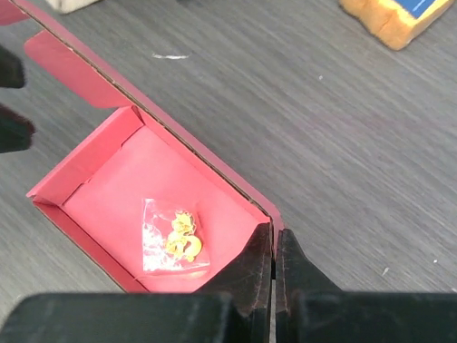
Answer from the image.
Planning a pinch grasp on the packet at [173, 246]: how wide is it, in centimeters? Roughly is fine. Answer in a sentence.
Measured across, the packet at [173, 246] comes to 4 centimeters.

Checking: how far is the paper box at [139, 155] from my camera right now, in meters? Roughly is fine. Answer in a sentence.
The z-distance from the camera to the paper box at [139, 155] is 0.23 meters.

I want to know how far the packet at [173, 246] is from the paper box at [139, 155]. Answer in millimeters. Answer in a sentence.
The paper box at [139, 155] lies at a distance from the packet at [173, 246] of about 65 millimeters.

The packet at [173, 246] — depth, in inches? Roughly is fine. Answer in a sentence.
Along the camera's viewing axis, the packet at [173, 246] is 8 inches out.

